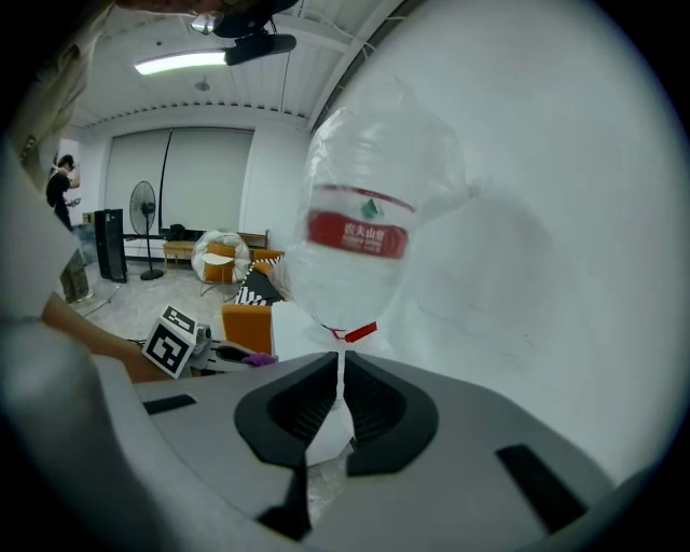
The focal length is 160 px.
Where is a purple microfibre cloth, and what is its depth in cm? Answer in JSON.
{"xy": [257, 359], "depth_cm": 22.9}
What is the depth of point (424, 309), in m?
0.416
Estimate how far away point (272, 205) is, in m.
2.643
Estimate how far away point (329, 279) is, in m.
0.295
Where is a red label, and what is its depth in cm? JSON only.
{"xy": [336, 231], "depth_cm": 26.1}
